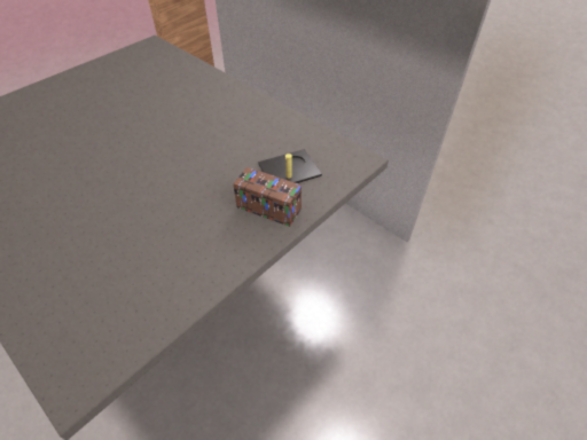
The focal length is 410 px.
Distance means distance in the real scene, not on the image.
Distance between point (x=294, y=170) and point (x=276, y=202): 7 inches
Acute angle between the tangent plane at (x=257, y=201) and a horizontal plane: 90°
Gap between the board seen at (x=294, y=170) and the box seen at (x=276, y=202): 1 inch
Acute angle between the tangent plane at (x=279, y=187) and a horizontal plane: 0°
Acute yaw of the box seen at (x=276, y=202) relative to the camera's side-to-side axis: 26°
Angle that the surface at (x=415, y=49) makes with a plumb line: 0°
